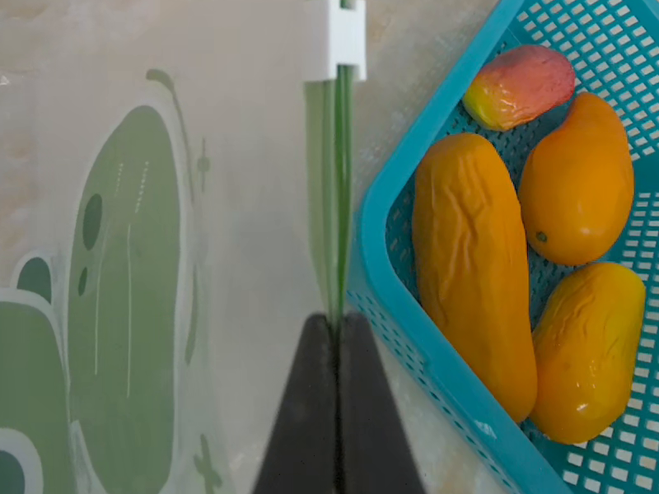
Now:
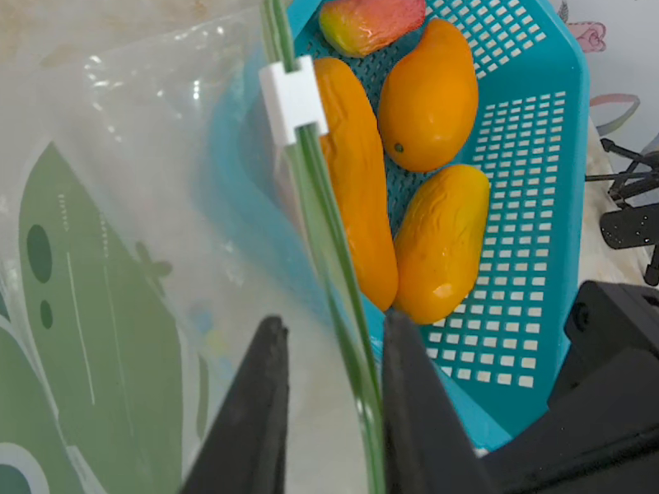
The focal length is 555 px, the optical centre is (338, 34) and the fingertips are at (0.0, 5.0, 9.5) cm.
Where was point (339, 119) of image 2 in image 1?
[482, 204]
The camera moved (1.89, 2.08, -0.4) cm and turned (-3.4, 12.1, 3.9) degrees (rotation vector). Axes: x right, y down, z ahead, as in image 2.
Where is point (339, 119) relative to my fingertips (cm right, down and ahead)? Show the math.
In image 1: (482, 204)
Lens distortion: small, but non-square pixels can throw off triangulation
Depth by eye ≈ 34.7 cm
Right of the camera ≈ 0.1 cm
Down from the camera ≈ 5.0 cm
From the fingertips = (right, down, depth) − fingertips = (0.1, 5.0, 34.7) − (0.0, 5.0, 9.5) = (0.1, 0.0, 25.2) cm
Between the fingers? no
